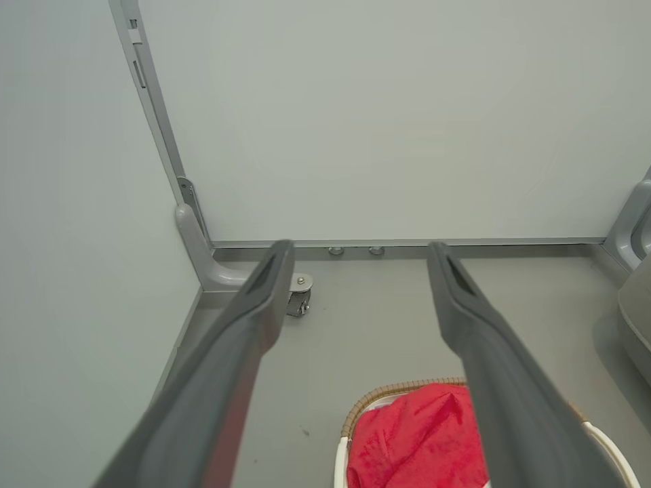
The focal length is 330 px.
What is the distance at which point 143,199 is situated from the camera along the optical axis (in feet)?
1.48

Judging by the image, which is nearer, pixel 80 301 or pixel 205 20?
pixel 80 301

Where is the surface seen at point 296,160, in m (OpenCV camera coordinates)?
(-0.054, -0.158, 0.618)

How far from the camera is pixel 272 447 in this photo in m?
0.50

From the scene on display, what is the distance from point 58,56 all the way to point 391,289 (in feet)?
2.11

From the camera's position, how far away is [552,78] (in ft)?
1.68

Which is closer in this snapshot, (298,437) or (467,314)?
(467,314)

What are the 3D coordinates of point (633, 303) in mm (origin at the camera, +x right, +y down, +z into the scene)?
(505, 99, 492)

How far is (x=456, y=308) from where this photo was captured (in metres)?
0.08

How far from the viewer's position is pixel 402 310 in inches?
26.81

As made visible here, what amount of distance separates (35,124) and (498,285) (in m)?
0.80

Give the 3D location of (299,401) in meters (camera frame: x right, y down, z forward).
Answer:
(-0.042, 0.258, 0.551)

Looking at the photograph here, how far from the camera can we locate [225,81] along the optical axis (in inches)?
20.90

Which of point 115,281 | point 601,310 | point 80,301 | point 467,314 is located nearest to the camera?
point 467,314

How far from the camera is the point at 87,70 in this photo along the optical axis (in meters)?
0.34

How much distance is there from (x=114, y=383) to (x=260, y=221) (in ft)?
1.29

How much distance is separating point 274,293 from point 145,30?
576mm

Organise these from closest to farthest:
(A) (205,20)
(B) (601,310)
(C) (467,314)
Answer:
(C) (467,314) < (A) (205,20) < (B) (601,310)

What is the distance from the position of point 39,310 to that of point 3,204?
0.10 meters

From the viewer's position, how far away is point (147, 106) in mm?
452

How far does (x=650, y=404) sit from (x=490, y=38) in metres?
0.67

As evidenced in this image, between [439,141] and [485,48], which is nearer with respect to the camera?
[485,48]

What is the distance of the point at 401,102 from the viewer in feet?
1.79
